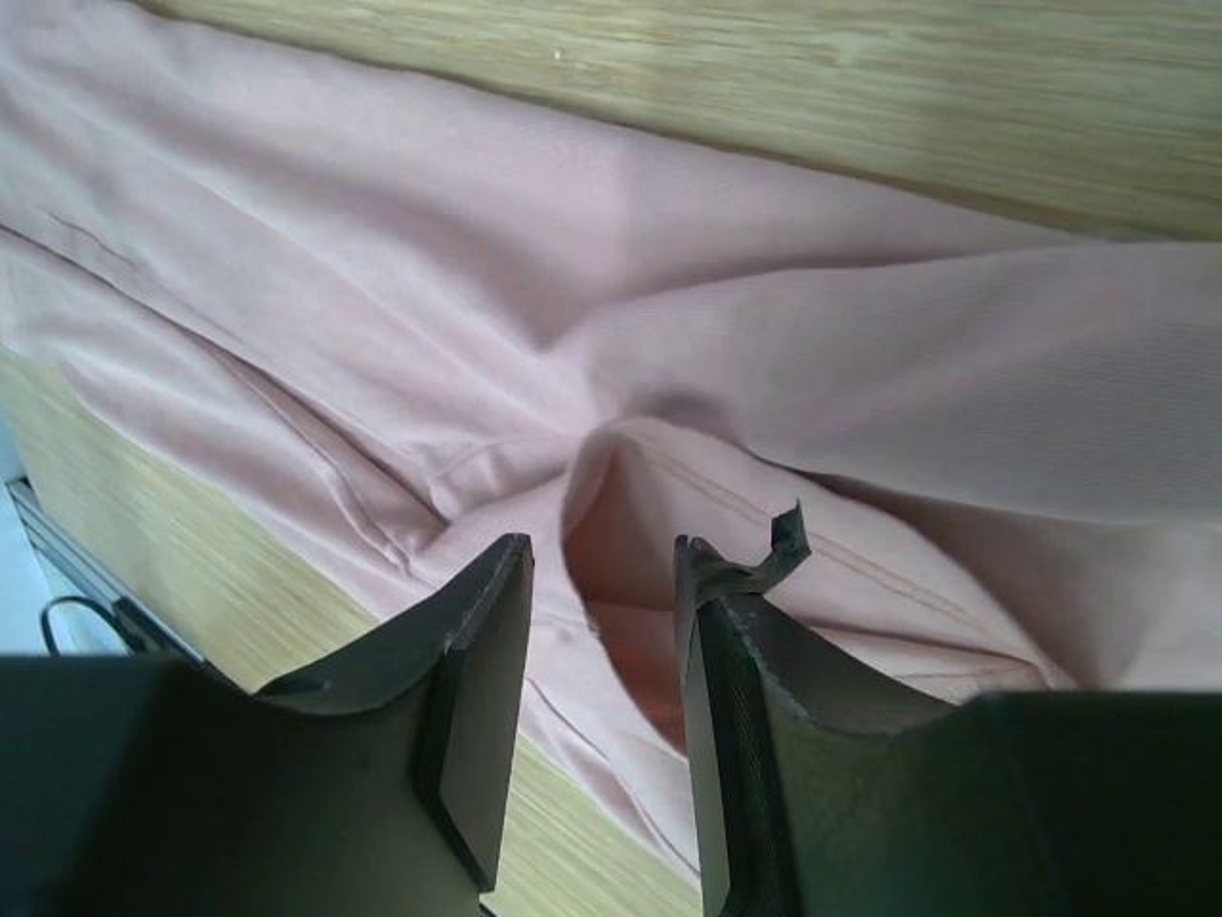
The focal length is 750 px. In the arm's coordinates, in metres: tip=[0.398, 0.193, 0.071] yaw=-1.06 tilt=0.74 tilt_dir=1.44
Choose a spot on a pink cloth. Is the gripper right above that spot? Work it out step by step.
Pink cloth: pixel (422, 314)
Where the gripper would land: (703, 472)
Gap right in the image: about -0.093 m
Gap up in the image: about 0.024 m
Image right, in the arm's axes = (cos(yaw), sin(yaw)) = (cos(-1.06), sin(-1.06)) = (0.489, -0.872)
Image up, in the arm's axes = (-sin(yaw), cos(yaw)) = (0.872, 0.489)
Move = gap right * image right + gap up * image up = -0.093 * (0.489, -0.872) + 0.024 * (0.872, 0.489) = (-0.025, 0.093) m
Target = tip + move = (0.398, 0.193) + (-0.025, 0.093) = (0.373, 0.286) m
Length of the move = sqrt((-0.025)^2 + 0.093^2) = 0.096 m
Lined up (within 0.02 m)? 0.096 >= 0.02, so no
